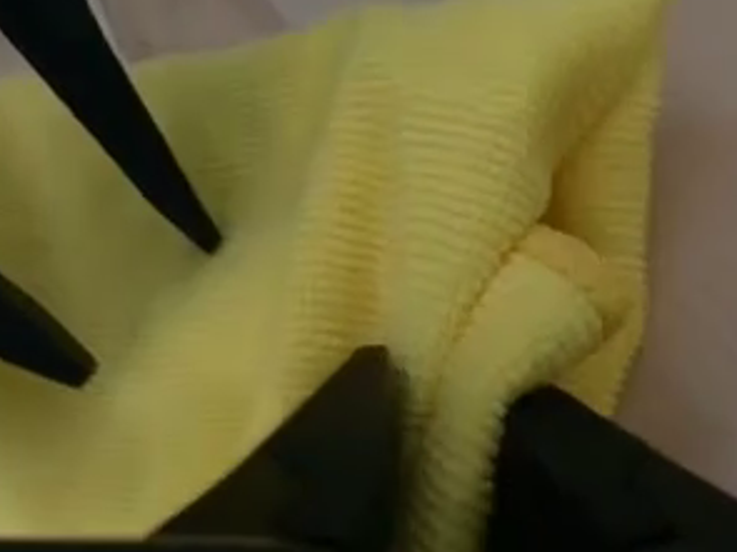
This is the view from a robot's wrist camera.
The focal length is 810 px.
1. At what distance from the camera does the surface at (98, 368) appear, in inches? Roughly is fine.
6in
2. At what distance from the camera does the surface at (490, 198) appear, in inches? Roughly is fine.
4in
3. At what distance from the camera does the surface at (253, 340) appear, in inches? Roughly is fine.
5in
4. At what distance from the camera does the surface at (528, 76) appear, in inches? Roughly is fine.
4in
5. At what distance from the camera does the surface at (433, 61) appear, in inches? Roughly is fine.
5in
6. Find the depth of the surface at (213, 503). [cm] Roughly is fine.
6cm
